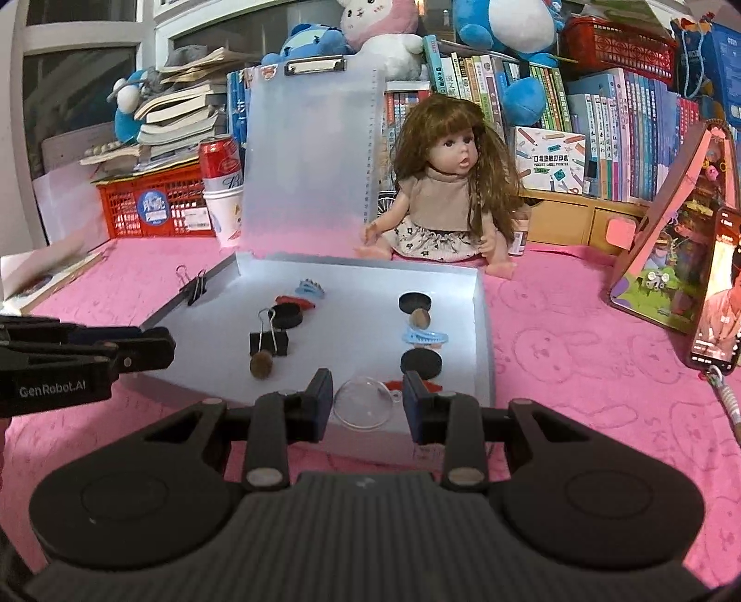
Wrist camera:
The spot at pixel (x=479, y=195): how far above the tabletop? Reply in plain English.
Its height is 9.0 cm.
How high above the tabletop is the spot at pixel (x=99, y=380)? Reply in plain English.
Its height is 10.1 cm.
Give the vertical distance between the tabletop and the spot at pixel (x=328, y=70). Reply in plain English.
Its height is 26.8 cm.
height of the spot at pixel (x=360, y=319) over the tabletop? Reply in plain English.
Its height is 0.0 cm.
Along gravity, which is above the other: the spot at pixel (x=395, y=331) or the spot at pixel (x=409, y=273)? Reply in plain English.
The spot at pixel (x=409, y=273) is higher.
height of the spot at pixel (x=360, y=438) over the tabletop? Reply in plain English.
Its height is 2.6 cm.
